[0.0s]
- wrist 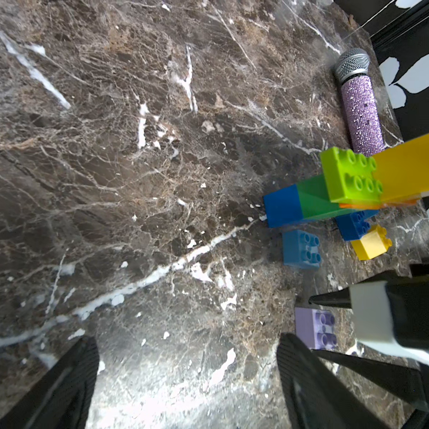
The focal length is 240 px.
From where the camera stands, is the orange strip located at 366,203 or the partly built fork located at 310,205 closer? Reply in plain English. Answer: the orange strip
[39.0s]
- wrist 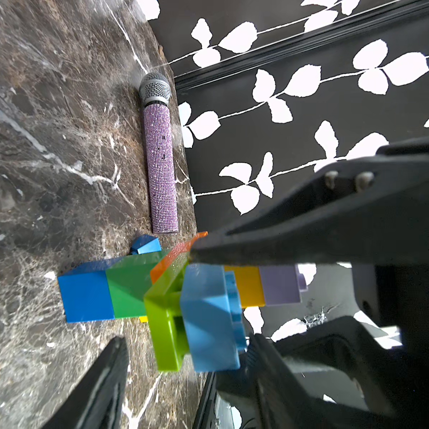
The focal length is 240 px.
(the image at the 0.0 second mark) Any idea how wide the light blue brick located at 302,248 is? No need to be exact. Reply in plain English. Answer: I'd say 37 millimetres.
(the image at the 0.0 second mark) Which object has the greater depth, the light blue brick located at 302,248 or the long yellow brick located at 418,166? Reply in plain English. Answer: The farther one is the light blue brick.
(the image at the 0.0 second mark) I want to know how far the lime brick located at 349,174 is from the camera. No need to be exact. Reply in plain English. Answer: It's about 150 millimetres away.
